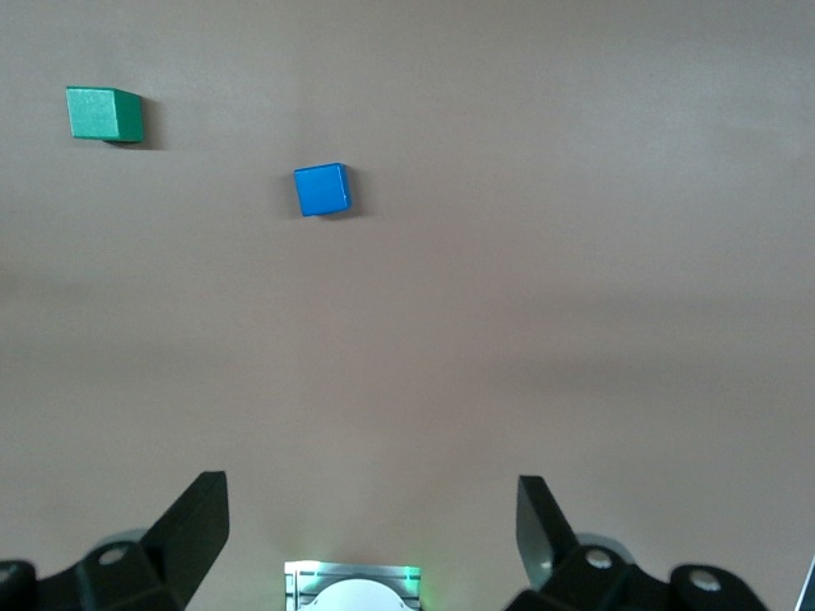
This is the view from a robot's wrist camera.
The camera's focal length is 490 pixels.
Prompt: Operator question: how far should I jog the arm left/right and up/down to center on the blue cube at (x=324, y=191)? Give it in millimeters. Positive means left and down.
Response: (+77, -140)

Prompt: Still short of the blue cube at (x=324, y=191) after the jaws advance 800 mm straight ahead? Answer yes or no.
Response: no

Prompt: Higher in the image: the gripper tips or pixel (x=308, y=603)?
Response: the gripper tips

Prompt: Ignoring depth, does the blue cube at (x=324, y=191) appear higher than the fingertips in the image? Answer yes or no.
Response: yes

